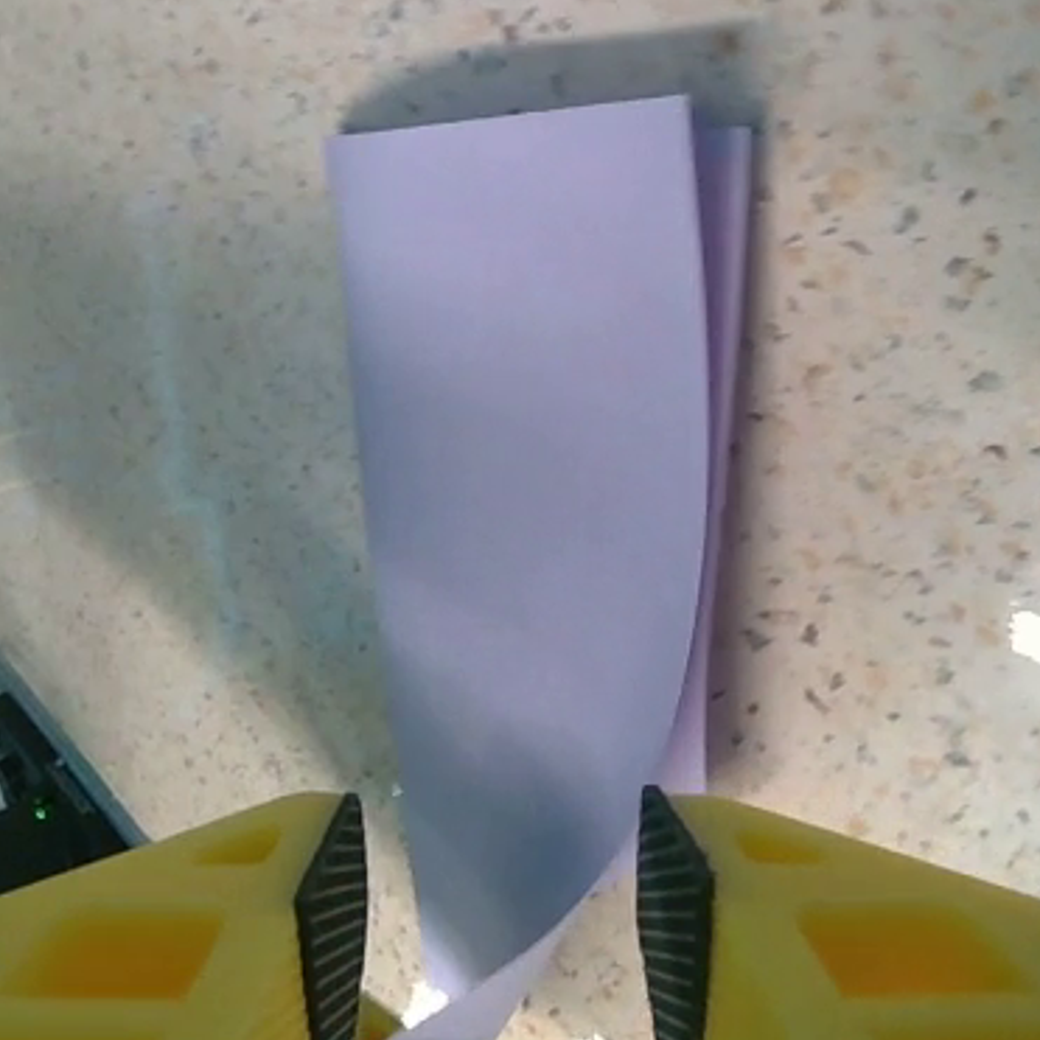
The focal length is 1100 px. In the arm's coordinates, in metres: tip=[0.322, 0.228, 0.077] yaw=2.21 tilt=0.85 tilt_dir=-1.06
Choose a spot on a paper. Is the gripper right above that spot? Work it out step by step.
Paper: pixel (525, 542)
Going straight down, the gripper lands at: (928, 575)
Offset right in the image: about -0.070 m
Offset up in the image: about -0.019 m (measured in the arm's xy plane; from this camera angle, the point appears above the landing spot)
Image right, in the arm's axes = (cos(yaw), sin(yaw)) = (cos(2.21), sin(2.21)) = (-0.597, 0.803)
Image up, in the arm's axes = (-sin(yaw), cos(yaw)) = (-0.803, -0.597)
Move = offset right * image right + offset up * image up = -0.070 * (-0.597, 0.803) + (-0.019) * (-0.803, -0.597) = (0.057, -0.045) m
Goal = tip + move = (0.322, 0.228) + (0.057, -0.045) = (0.379, 0.183) m
Distance to move = sqrt(0.057^2 + (-0.045)^2) = 0.073 m
Lined up (within 0.02 m)? 0.073 >= 0.02, so no
